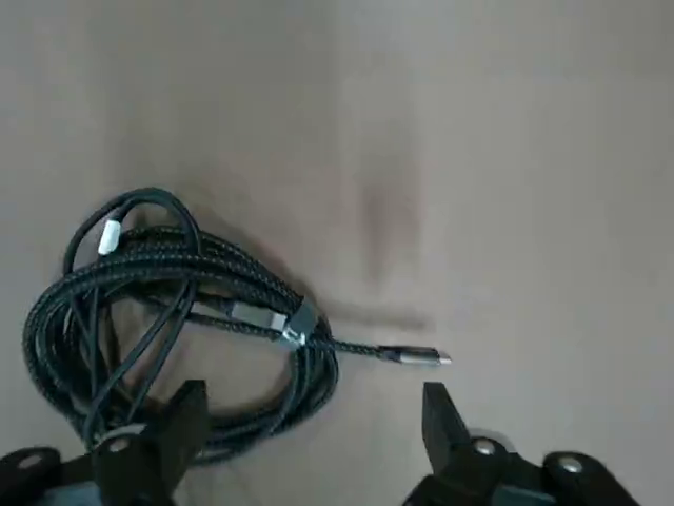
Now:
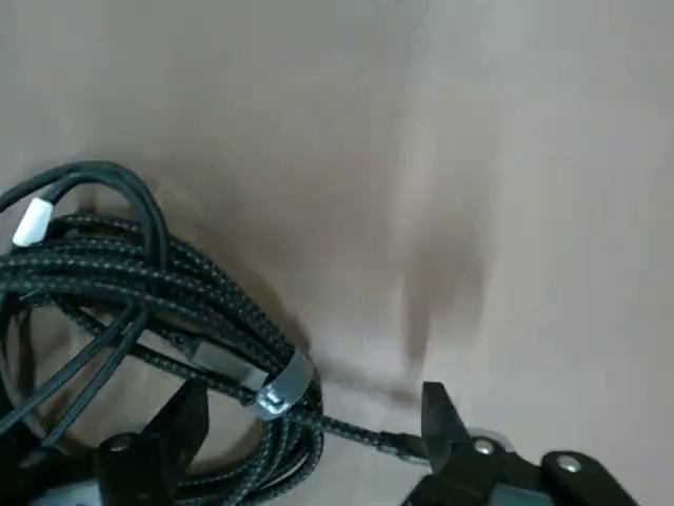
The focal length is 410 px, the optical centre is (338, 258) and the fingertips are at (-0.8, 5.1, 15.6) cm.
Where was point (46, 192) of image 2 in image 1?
[114, 214]
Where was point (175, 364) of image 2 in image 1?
[220, 321]
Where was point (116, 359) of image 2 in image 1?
[177, 329]
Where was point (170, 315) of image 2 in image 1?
[210, 288]
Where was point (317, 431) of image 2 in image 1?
[330, 354]
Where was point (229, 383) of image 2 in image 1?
[260, 327]
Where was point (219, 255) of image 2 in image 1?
[237, 238]
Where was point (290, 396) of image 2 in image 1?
[305, 329]
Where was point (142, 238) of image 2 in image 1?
[183, 236]
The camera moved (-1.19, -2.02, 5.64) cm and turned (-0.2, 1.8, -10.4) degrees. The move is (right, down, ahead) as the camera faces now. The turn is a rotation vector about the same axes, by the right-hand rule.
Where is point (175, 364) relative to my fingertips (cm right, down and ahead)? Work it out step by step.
Same point in image 1: (220, 321)
Lens distortion: small
With the camera's turn undone = (220, 321) rotated by (0.2, -1.8, 10.4) degrees = (197, 296)
Disparity in y = 296 - 364 = -68 px
Pixels from centre = 296 - 258 = 38 px
Depth = (focal length * move down - pixels from centre * move ahead) / disparity = (410 * (-2.02) - 38 * 5.64) / (-68) = (-828.2 - 214.32) / (-68) = -1042.52 / (-68) = 15.3 cm
Right of the camera = (x - centre x) * depth / focal length = (175 - 338) * 15.3 / 410 = -6.1 cm
Down from the camera = (y - centre y) * depth / focal length = (364 - 258) * 15.3 / 410 = 4.0 cm
From the fingertips = (right, down, depth) - fingertips = (-6.1, 4.0, 15.3) - (-0.8, 5.1, 15.6) = (-5.3, -1.1, -0.3) cm
Is that point where the fingertips would close? no
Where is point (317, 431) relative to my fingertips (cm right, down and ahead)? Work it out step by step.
Same point in image 1: (330, 354)
Lens distortion: small
With the camera's turn undone = (330, 354) rotated by (0.2, -1.8, 10.4) degrees = (300, 348)
Disparity in y = 348 - 431 = -83 px
Pixels from centre = 348 - 258 = 90 px
Depth = (focal length * move down - pixels from centre * move ahead) / disparity = (410 * (-2.02) - 90 * 5.64) / (-83) = (-828.2 - 507.6) / (-83) = -1335.8 / (-83) = 16.1 cm
Right of the camera = (x - centre x) * depth / focal length = (317 - 338) * 16.1 / 410 = -0.8 cm
Down from the camera = (y - centre y) * depth / focal length = (431 - 258) * 16.1 / 410 = 6.8 cm
From the fingertips = (right, down, depth) - fingertips = (-0.8, 6.8, 16.1) - (-0.8, 5.1, 15.6) = (0.0, 1.7, 0.5) cm
Is that point where the fingertips would close? no
